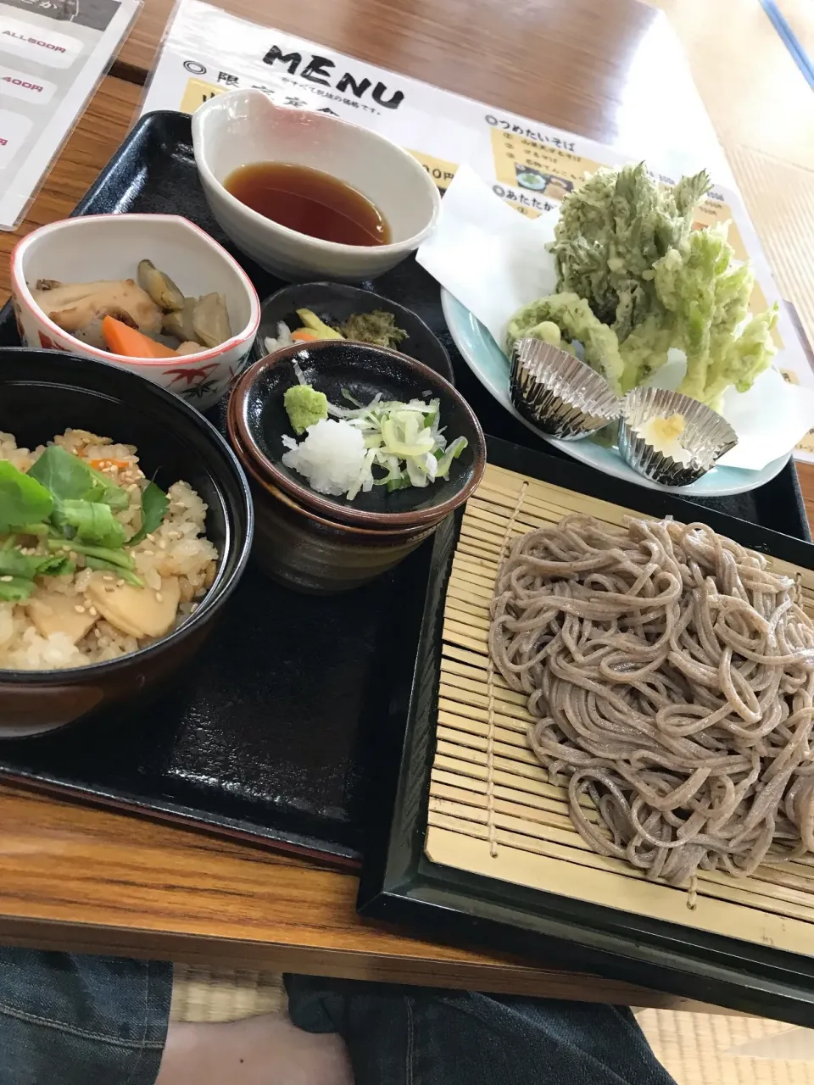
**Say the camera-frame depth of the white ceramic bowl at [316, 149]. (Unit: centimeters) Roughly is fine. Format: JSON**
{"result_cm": 52}

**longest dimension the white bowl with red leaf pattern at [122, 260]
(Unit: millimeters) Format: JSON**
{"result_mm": 97}

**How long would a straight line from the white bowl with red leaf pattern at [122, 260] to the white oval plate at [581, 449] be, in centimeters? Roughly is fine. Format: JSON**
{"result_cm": 22}

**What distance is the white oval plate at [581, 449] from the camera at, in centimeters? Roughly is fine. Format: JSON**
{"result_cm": 48}

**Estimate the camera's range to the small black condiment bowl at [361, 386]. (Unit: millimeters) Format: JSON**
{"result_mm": 406}

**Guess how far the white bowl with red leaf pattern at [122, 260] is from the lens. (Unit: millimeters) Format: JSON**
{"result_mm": 401}

